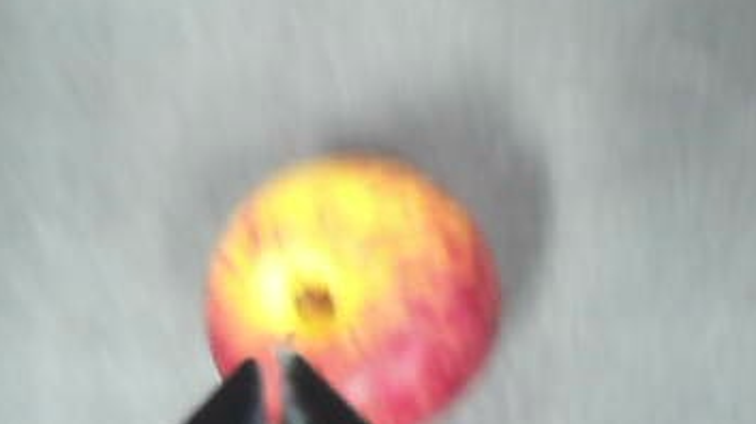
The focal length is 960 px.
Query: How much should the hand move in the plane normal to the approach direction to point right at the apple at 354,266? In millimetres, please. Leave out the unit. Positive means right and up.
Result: 19, -29
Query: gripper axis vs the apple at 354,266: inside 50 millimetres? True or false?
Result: True.
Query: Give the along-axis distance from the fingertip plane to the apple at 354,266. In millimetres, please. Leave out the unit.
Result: 97
